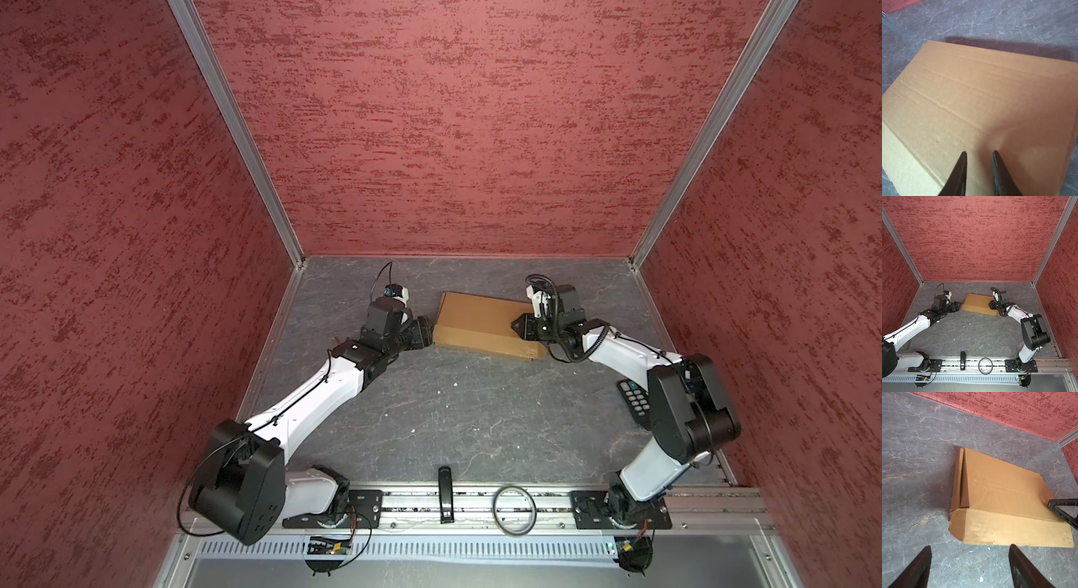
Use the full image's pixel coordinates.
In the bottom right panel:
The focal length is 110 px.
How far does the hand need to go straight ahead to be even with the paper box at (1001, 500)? around 12.0 cm
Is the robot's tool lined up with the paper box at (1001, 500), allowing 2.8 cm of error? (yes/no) no
